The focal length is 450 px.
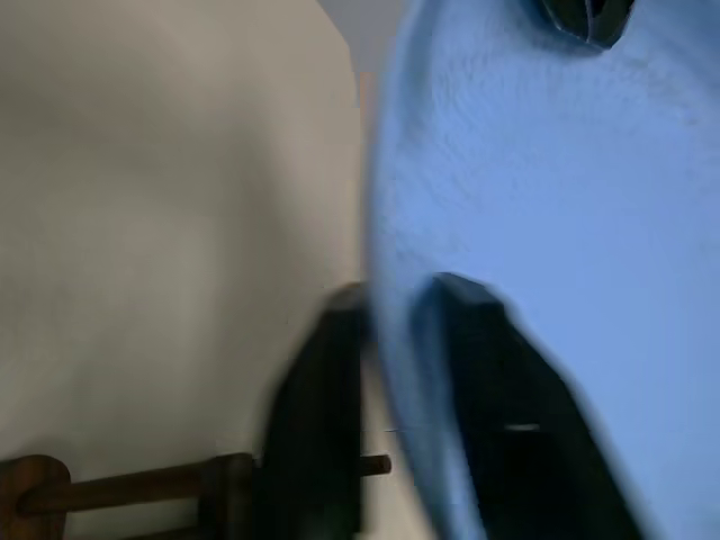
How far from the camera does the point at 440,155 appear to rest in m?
0.11

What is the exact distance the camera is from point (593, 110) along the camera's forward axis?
0.14 m

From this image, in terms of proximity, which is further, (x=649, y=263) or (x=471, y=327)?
(x=649, y=263)

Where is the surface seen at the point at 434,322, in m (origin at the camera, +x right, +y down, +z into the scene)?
(0.016, 0.011, 0.089)

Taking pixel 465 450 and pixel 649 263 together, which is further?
pixel 649 263

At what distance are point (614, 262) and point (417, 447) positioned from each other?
0.304 ft

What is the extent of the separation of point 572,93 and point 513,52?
0.03 metres

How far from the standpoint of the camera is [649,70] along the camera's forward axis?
0.484 feet

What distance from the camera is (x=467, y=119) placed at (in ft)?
0.38

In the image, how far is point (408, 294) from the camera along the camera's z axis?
9.1 centimetres

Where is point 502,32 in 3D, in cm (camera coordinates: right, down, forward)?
(4.0, -6.5, 12.0)

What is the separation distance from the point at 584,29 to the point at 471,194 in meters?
0.07

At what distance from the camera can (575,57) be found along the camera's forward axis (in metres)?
0.14

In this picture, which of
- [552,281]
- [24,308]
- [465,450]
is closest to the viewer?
[465,450]

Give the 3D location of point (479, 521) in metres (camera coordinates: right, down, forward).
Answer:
(0.019, 0.038, 0.066)

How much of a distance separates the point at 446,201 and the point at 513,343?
4.5 centimetres

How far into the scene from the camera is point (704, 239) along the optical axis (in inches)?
5.76

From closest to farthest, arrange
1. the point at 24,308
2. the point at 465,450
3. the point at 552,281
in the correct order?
the point at 465,450, the point at 552,281, the point at 24,308

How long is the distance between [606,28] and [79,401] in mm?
230

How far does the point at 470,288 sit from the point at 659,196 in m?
0.10

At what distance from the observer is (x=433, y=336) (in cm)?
8.8

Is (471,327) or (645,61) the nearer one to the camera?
(471,327)

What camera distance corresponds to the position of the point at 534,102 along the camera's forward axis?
0.13 m
